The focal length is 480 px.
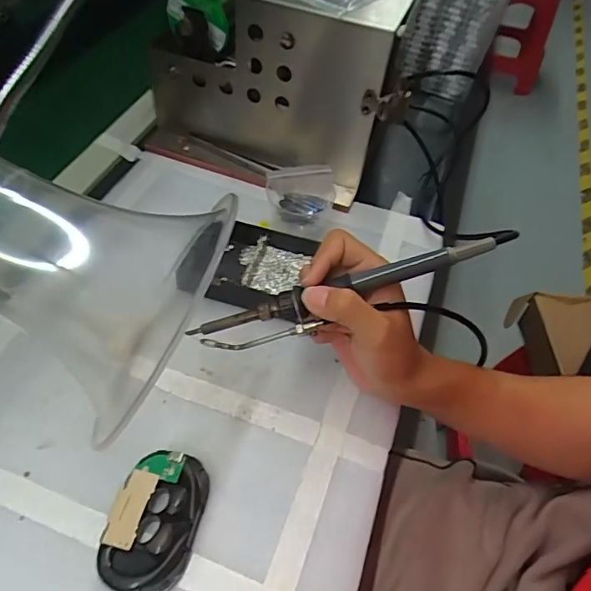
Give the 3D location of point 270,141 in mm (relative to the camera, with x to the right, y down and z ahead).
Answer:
(-27, -165, 513)

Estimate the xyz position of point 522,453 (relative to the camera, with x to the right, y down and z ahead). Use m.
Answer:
(0.189, 0.132, 0.404)

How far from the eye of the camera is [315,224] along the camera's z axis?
462 mm

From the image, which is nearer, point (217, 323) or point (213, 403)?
point (217, 323)

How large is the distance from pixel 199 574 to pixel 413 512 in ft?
0.668

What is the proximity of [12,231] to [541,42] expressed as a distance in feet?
7.724

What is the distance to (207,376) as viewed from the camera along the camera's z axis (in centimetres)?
37.8

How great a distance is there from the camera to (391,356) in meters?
0.310

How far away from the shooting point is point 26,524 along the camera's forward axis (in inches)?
12.05

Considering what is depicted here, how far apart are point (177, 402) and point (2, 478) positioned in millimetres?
121

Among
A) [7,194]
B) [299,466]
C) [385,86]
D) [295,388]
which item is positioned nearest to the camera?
[7,194]

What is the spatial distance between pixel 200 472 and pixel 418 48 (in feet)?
1.876

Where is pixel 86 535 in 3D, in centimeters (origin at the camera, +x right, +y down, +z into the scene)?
(-13.2, 15.1, 30.4)

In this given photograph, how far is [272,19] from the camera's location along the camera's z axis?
1.335ft

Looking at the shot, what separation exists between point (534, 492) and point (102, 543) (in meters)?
0.361

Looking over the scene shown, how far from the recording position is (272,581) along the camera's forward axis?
0.296m

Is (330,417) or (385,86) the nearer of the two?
(330,417)

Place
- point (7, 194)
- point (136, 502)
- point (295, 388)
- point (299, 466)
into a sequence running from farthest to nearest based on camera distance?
point (295, 388), point (299, 466), point (136, 502), point (7, 194)

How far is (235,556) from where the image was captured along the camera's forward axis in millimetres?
304

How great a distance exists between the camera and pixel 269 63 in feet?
1.424

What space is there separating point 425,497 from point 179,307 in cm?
27.4

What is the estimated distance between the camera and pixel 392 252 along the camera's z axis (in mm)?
480

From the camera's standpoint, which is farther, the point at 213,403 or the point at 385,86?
the point at 385,86
